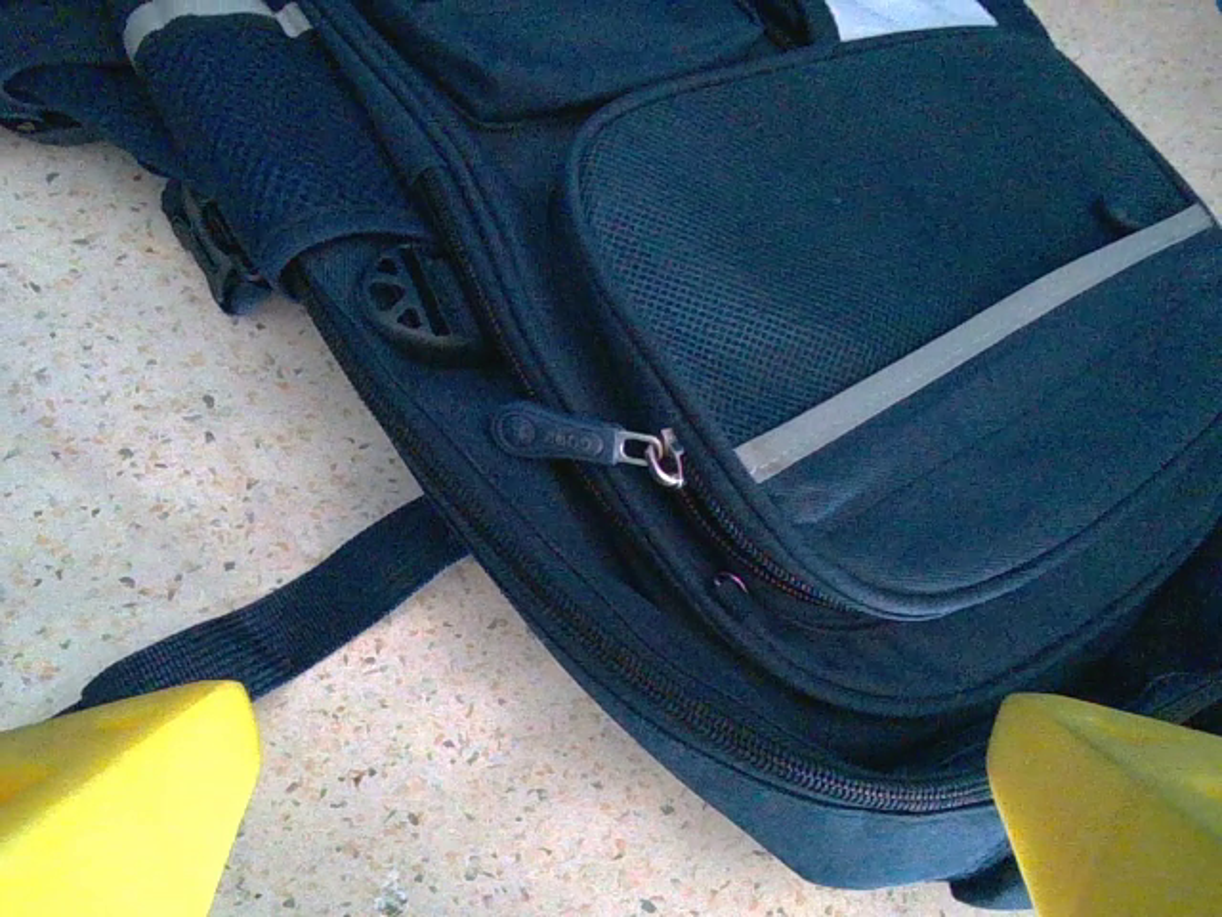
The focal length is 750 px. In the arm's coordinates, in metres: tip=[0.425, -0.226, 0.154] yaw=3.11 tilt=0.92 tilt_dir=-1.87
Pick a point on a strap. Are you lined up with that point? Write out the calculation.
Strap: pixel (287, 621)
Where the gripper would land if lowered vertically: (467, 752)
Offset right in the picture ≈ -0.054 m
Offset up in the picture ≈ 0.032 m
Picture right, in the arm's axes = (cos(yaw), sin(yaw)) = (cos(3.11), sin(3.11)) = (-1.000, 0.032)
Picture up, in the arm's axes = (-sin(yaw), cos(yaw)) = (-0.032, -1.000)
Move = offset right * picture right + offset up * picture up = -0.054 * (-1.000, 0.032) + 0.032 * (-0.032, -1.000) = (0.053, -0.034) m
Goal = tip + move = (0.425, -0.226) + (0.053, -0.034) = (0.478, -0.260) m
Distance to move = sqrt(0.053^2 + (-0.034)^2) = 0.063 m
Lined up (within 0.02 m)? 0.063 >= 0.02, so no
